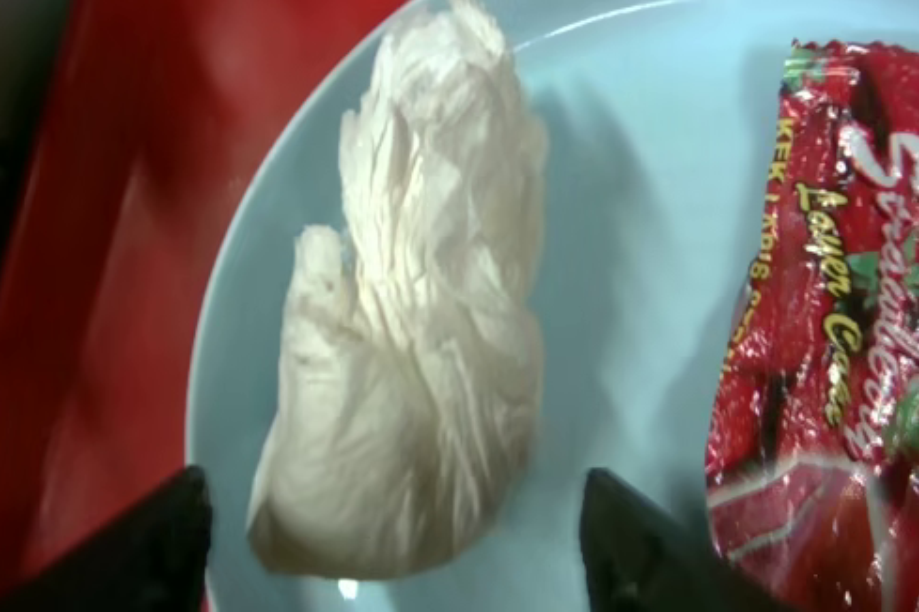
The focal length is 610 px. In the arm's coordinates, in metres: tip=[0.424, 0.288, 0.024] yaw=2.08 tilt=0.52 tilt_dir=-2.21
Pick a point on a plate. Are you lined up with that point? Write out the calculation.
Plate: pixel (653, 23)
Where the gripper would land: (393, 495)
Gap right in the picture ≈ 0.041 m
Gap up in the picture ≈ 0.077 m
Picture right, in the arm's axes = (cos(yaw), sin(yaw)) = (cos(2.08), sin(2.08)) = (-0.487, 0.873)
Picture up, in the arm's axes = (-sin(yaw), cos(yaw)) = (-0.873, -0.487)
Move = gap right × picture right + gap up × picture up = 0.041 × (-0.487, 0.873) + 0.077 × (-0.873, -0.487) = (-0.087, -0.002) m
Target = tip + move = (0.424, 0.288) + (-0.087, -0.002) = (0.337, 0.286) m
Length of the move = √((-0.087)² + (-0.002)²) = 0.087 m
Lined up (within 0.02 m)? 0.087 ≥ 0.02, so no
